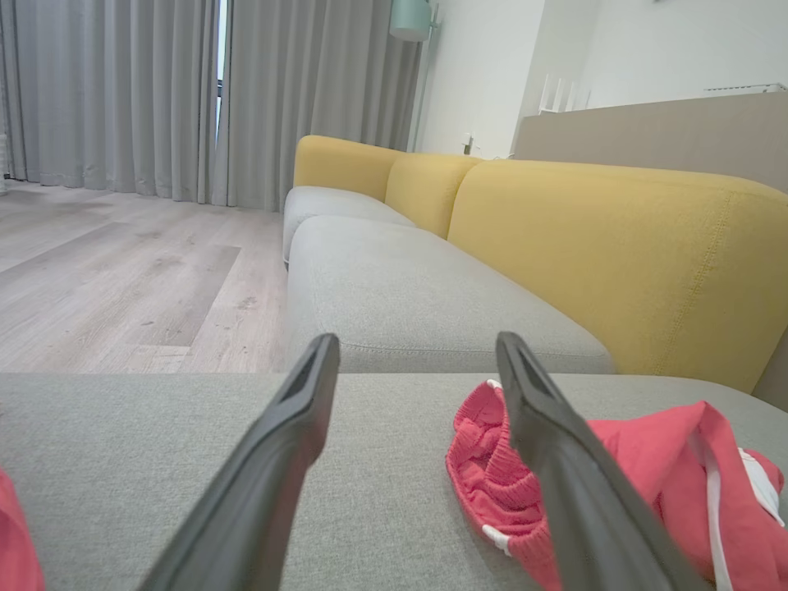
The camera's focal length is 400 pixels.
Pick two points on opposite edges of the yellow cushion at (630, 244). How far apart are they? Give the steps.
True span: about 40.0 cm
Endpoints: (613, 358), (643, 169)
Span in pixels = sqrt((643 - 613)^2 + (358 - 169)^2) = 191 px
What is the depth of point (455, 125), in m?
2.44
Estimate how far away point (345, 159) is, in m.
2.56
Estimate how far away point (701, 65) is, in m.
1.24
